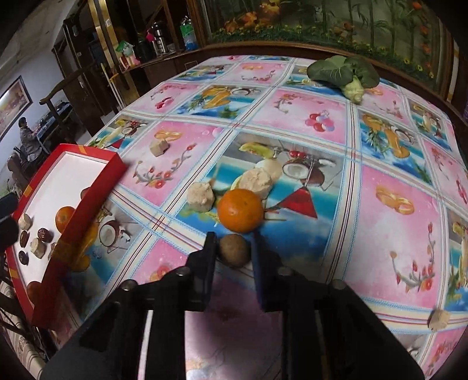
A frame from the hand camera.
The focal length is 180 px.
grip width for the bright orange tangerine near x=240, y=210	0.032 meters
the small round brown fruit near x=234, y=250 z-depth	0.111 meters
